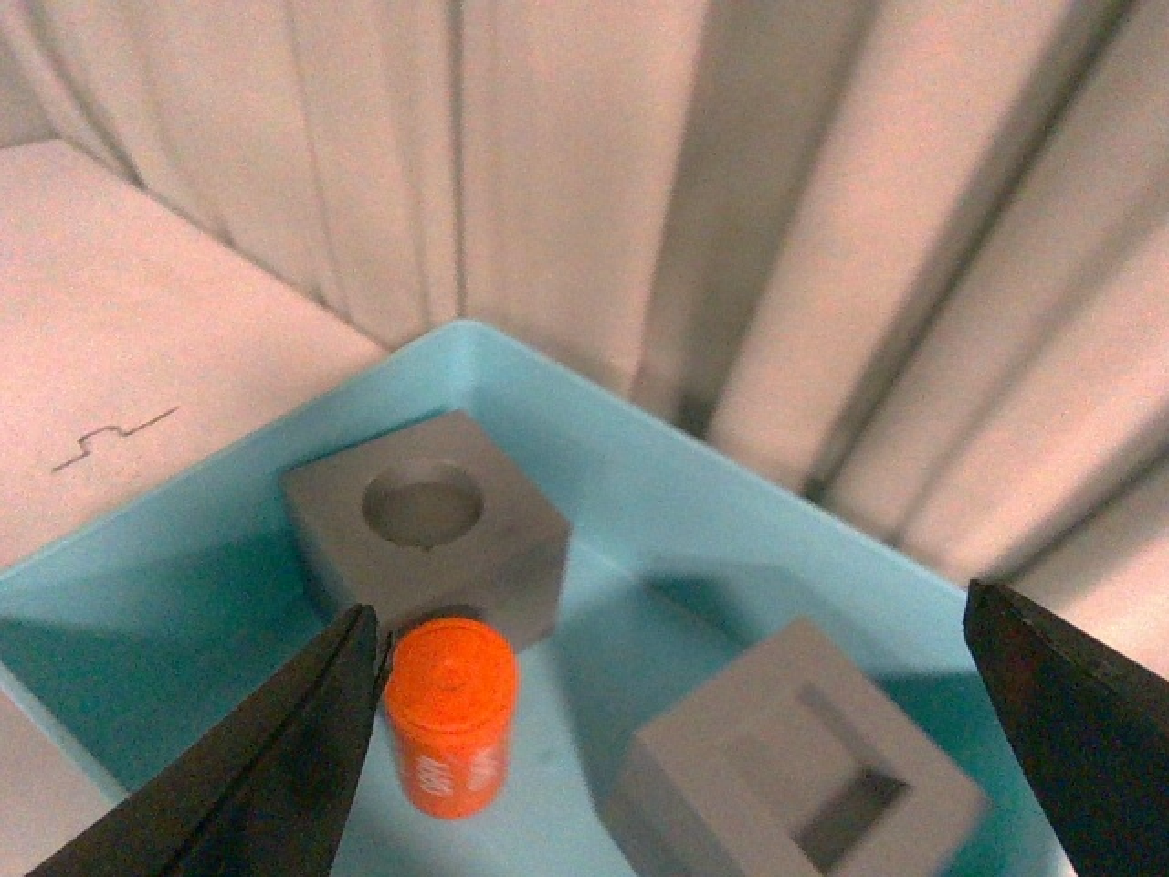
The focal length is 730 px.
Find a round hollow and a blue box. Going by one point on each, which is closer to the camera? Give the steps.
Round hollow: at (421, 503), depth ≈ 32.1 cm
Blue box: at (143, 622), depth ≈ 28.8 cm
Depths: 28.8 < 32.1
Closer: blue box
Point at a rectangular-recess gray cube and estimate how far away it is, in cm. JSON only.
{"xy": [789, 771], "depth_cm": 24.9}
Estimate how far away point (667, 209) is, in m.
0.318
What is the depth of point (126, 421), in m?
0.435
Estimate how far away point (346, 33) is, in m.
0.365
